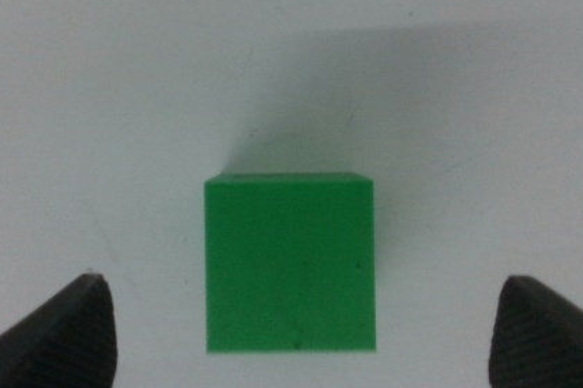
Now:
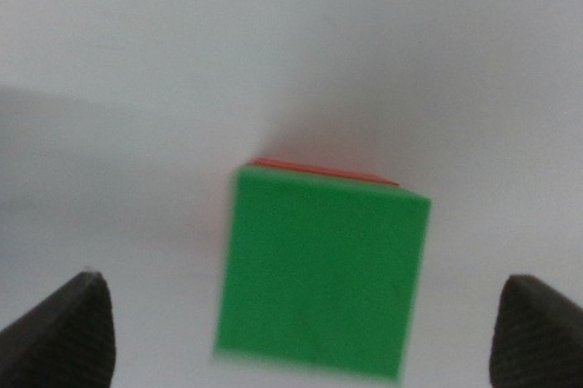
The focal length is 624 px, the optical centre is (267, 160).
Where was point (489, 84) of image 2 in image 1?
hidden
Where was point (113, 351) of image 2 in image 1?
on the gripper
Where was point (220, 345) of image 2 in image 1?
moved
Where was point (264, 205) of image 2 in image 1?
moved
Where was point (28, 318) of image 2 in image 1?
on the gripper
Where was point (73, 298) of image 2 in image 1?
on the gripper
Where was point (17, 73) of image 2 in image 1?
out of view
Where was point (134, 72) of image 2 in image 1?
out of view
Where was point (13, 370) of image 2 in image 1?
on the gripper
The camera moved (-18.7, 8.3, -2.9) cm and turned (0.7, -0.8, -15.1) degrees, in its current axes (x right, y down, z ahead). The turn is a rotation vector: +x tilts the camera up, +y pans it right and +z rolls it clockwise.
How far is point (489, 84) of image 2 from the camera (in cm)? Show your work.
In image 1: hidden, so can't triangulate
Depth ≈ 25.9 cm
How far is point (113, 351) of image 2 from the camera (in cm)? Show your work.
In image 1: it moves with the camera, so can't triangulate
Depth ≈ 12.4 cm
